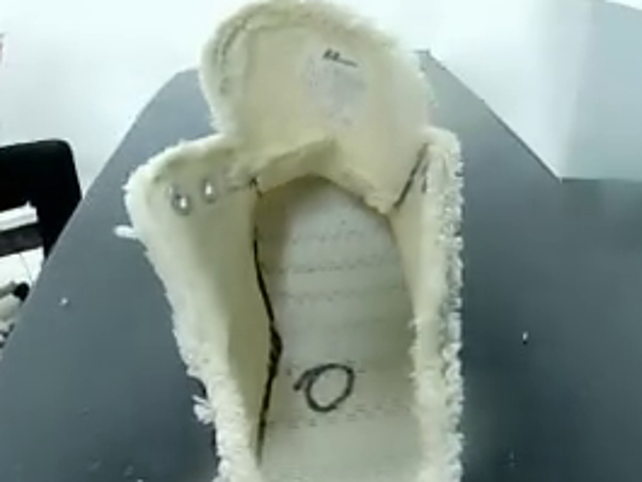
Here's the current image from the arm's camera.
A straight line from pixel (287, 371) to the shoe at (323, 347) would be 2.0 centimeters long.
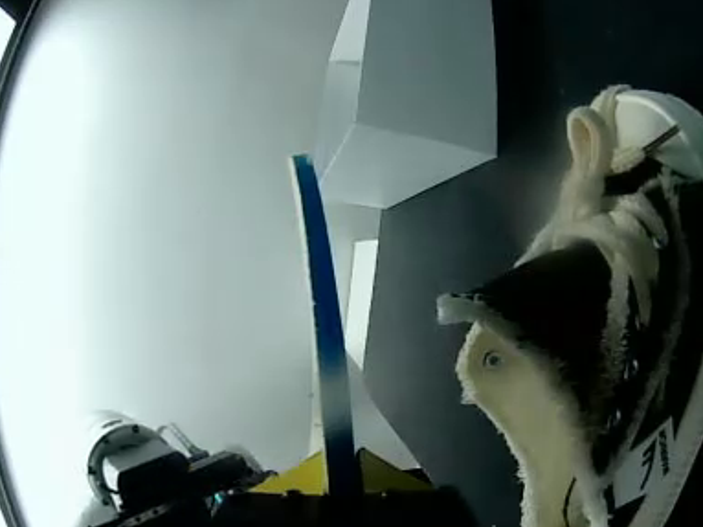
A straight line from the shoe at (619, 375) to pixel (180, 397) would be 168.6 centimeters long.
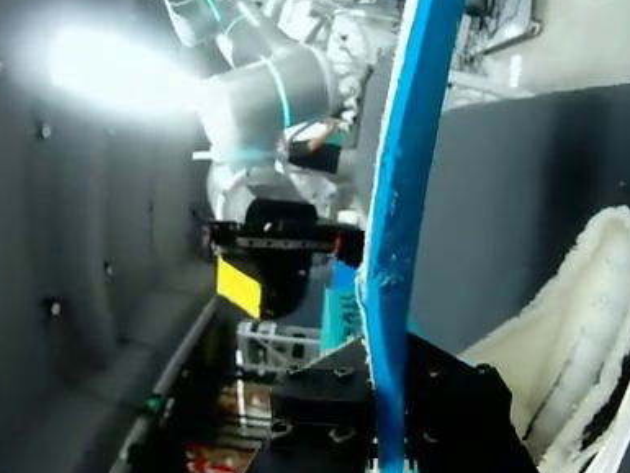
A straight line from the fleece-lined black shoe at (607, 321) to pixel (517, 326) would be 6.3 centimeters long.
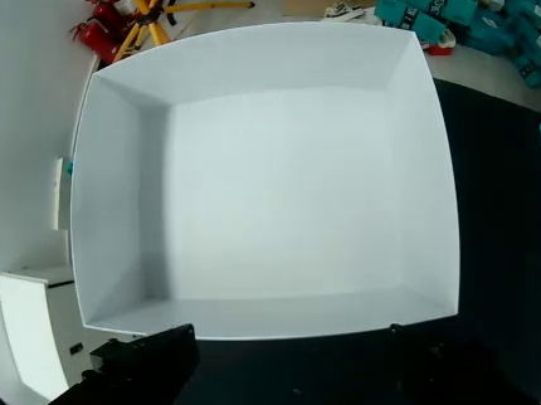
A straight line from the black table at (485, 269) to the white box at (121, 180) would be 55.5 centimeters long.
